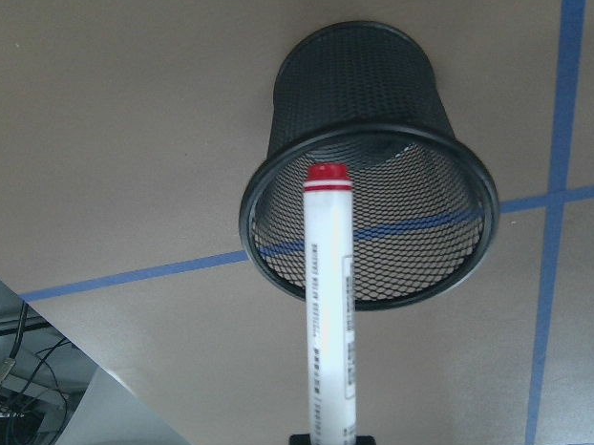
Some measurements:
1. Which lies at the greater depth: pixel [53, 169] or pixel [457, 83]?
Pixel [53, 169], by depth.
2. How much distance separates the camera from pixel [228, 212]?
That's 29.7 cm.
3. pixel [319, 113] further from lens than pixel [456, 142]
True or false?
True
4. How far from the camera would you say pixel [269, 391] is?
I'd estimate 44.9 cm.
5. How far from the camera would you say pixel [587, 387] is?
It's about 40.9 cm away.
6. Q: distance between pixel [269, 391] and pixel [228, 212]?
It comes to 23.4 cm.
